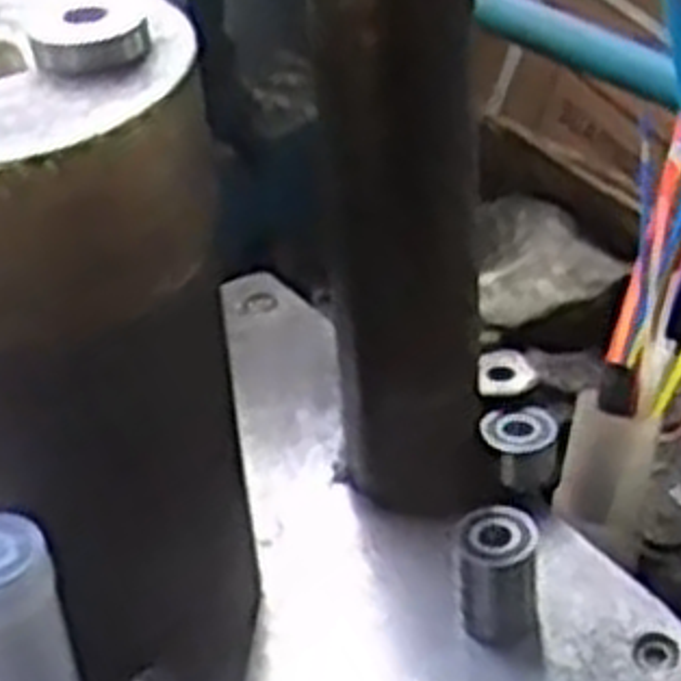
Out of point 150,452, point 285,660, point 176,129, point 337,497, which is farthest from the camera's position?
point 337,497

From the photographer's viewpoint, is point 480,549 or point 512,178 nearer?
point 480,549

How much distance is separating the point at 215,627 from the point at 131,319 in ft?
0.533

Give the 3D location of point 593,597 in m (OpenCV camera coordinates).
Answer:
(0.110, 0.112, 0.682)

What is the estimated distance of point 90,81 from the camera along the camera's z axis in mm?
538

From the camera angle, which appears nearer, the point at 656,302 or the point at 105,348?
the point at 105,348

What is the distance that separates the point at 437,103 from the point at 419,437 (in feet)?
0.535

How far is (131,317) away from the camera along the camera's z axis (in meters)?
0.555

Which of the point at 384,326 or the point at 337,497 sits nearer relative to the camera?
the point at 384,326

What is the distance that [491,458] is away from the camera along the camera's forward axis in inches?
28.71

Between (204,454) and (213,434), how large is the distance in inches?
0.51

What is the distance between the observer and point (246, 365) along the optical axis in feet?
2.687

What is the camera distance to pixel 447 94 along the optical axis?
0.631 meters

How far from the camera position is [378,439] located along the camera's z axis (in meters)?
0.728

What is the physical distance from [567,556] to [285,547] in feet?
0.421

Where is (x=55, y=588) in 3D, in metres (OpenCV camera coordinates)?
(-0.103, 0.091, 0.589)

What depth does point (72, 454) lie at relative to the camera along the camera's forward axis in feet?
1.869

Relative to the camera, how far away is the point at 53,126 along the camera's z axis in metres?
0.514

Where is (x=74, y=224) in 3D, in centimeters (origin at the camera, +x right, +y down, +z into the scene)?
(-8.3, -3.6, 51.5)

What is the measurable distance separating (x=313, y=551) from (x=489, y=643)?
104 millimetres

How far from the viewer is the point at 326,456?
0.774 meters

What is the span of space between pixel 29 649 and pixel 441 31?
279mm

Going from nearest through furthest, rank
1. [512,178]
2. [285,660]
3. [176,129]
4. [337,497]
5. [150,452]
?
[176,129] < [150,452] < [285,660] < [337,497] < [512,178]
